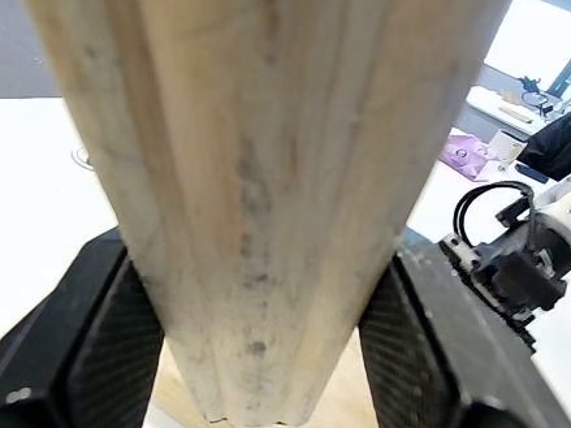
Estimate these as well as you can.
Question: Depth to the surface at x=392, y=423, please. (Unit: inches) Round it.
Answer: 3

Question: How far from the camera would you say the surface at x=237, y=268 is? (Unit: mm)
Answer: 62

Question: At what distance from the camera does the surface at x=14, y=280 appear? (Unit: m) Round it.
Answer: 0.27

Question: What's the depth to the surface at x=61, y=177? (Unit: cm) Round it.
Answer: 37

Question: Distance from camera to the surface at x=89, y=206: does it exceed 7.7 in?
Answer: yes

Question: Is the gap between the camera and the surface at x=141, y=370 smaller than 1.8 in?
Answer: no

